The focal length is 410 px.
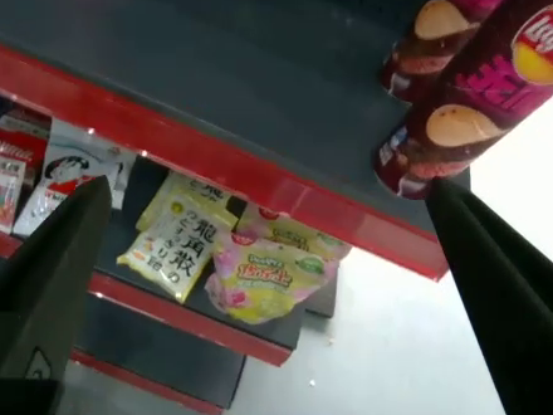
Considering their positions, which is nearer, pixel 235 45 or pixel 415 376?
pixel 235 45

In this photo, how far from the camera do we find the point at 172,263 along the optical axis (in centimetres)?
67.6

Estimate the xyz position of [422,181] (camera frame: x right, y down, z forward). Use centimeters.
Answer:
(11.1, -2.0, 32.9)

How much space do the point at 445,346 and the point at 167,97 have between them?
4.319ft

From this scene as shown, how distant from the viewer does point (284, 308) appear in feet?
2.21

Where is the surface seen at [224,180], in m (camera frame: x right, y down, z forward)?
(-0.043, -0.022, 0.338)

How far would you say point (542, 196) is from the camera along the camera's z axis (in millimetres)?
1920

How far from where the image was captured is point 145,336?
3.274 feet

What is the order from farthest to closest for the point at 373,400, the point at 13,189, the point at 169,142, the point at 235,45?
1. the point at 373,400
2. the point at 13,189
3. the point at 235,45
4. the point at 169,142

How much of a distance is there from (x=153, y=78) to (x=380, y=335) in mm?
1168

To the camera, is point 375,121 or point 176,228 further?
point 176,228

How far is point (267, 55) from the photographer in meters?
0.41

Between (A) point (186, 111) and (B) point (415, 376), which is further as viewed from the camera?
(B) point (415, 376)

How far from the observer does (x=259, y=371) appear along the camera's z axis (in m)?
1.13

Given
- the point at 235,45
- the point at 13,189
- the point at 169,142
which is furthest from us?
the point at 13,189

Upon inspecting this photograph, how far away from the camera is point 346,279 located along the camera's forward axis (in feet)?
4.46

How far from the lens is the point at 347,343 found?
1259mm

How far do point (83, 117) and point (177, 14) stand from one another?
6.01 inches

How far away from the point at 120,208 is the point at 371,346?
0.91 metres

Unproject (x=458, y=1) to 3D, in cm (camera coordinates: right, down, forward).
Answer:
(15.1, -17.3, 36.1)

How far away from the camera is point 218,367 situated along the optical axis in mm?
1028

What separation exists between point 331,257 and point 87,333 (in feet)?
2.27

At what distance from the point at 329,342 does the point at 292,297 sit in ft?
2.21
